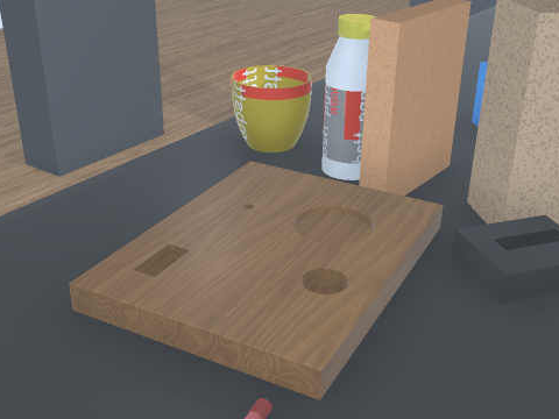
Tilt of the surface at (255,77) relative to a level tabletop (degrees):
88 deg
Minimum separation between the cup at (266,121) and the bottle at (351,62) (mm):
28 mm
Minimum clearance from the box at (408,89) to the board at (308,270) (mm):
6 mm
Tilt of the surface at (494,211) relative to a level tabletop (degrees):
90 deg
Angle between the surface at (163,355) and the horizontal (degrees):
0 deg
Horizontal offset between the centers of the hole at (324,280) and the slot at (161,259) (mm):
99 mm
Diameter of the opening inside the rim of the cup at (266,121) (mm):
68 mm
